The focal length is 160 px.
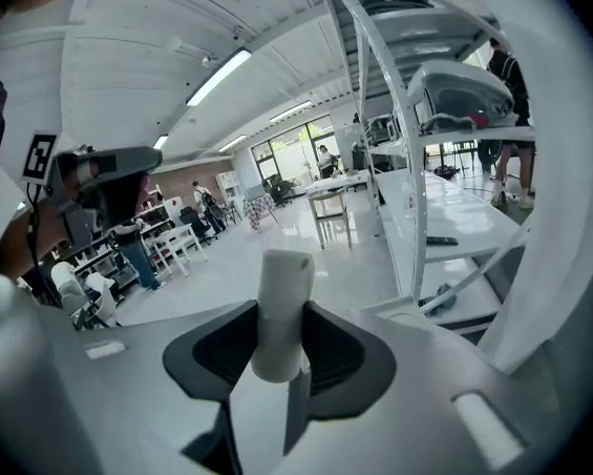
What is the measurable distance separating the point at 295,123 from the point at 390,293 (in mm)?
4644

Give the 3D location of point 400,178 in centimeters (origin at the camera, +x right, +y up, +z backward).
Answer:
(116.3, 63.6, -152.6)

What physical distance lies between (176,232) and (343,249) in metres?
2.663

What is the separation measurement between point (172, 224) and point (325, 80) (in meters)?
4.980

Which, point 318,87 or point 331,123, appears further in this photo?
point 331,123

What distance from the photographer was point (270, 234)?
10.008 feet

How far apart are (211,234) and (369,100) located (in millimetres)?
4486

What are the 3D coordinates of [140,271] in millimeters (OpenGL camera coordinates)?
(-2761, -671, -2062)

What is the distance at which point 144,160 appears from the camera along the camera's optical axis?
0.403 feet

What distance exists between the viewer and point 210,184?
449.3 centimetres

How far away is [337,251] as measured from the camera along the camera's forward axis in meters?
1.875

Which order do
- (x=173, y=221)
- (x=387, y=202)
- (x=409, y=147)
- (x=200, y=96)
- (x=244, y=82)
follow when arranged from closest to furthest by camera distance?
1. (x=409, y=147)
2. (x=387, y=202)
3. (x=200, y=96)
4. (x=244, y=82)
5. (x=173, y=221)

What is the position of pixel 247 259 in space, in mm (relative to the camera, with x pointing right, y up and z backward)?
(-768, -344, -2399)

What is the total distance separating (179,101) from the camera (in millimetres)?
1630

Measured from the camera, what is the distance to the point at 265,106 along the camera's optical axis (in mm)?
2926

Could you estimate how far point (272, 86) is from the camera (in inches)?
90.56

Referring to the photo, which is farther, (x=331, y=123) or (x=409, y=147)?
(x=331, y=123)

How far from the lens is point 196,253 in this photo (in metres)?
3.309

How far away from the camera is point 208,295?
1756mm

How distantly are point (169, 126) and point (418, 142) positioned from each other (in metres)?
3.656

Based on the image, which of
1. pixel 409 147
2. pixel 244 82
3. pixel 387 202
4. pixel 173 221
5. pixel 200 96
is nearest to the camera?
pixel 409 147

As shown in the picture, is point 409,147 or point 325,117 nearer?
point 409,147

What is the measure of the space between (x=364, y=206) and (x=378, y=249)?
57.47 inches
